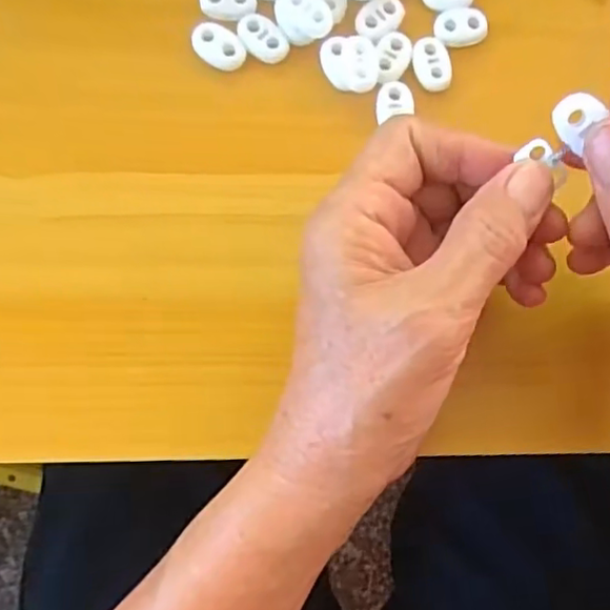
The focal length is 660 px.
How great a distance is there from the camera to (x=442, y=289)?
19.0 cm

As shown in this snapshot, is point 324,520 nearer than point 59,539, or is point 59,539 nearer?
point 324,520

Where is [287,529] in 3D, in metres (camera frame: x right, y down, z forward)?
(-0.005, 0.070, 0.206)

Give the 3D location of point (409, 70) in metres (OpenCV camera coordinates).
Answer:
(0.044, -0.098, 0.282)

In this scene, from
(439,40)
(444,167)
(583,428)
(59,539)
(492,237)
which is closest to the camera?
(492,237)

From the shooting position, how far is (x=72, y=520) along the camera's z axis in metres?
0.380

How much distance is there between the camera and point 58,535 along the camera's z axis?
37.5 centimetres

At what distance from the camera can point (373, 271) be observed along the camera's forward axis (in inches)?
8.01

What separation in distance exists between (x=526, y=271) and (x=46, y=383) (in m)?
0.183

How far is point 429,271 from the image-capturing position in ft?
0.636

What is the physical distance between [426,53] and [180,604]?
0.230 m

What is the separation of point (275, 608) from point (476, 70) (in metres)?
0.231

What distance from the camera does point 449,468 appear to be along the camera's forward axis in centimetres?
40.7

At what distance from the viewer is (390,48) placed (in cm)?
28.0

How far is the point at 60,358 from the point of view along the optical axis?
264 millimetres

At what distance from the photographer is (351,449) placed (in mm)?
198

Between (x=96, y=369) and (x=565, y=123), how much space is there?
0.192 meters

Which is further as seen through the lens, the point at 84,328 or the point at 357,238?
the point at 84,328

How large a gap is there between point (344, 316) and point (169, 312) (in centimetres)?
9.8

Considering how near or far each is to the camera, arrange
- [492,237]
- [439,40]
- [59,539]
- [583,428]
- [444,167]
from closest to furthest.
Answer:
[492,237] → [444,167] → [583,428] → [439,40] → [59,539]

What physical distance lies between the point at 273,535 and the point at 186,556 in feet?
0.103

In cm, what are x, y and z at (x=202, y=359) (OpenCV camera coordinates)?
(-4.1, 2.2, 27.6)

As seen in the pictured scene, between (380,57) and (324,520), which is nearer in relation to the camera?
(324,520)
